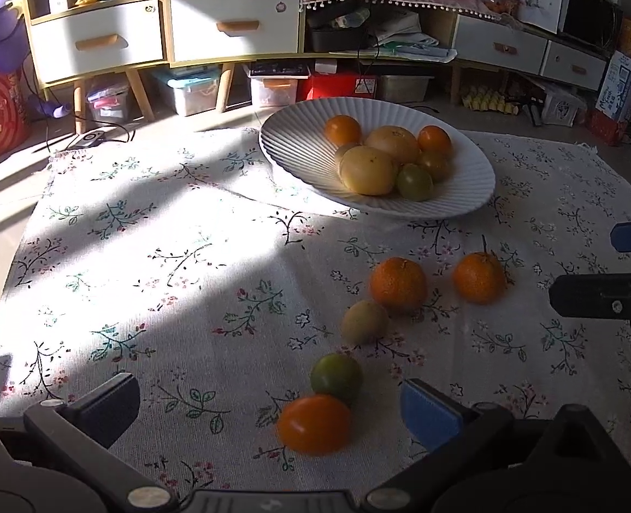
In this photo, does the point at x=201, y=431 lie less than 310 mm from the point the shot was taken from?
yes
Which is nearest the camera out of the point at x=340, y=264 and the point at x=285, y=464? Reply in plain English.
Of the point at x=285, y=464 and the point at x=340, y=264, the one nearer the lens is the point at x=285, y=464.
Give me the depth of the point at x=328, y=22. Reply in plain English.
The scene depth at the point at x=328, y=22 is 1050 mm.
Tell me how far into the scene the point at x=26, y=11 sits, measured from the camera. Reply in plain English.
Along the camera's viewing axis, the point at x=26, y=11 is 729 mm out.
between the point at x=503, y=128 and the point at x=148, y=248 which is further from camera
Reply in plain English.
Of the point at x=503, y=128 and the point at x=148, y=248, the more distant from the viewpoint is the point at x=503, y=128.
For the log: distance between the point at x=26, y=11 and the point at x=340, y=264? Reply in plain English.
The direct distance between the point at x=26, y=11 and the point at x=340, y=264 works out to 1110 mm.
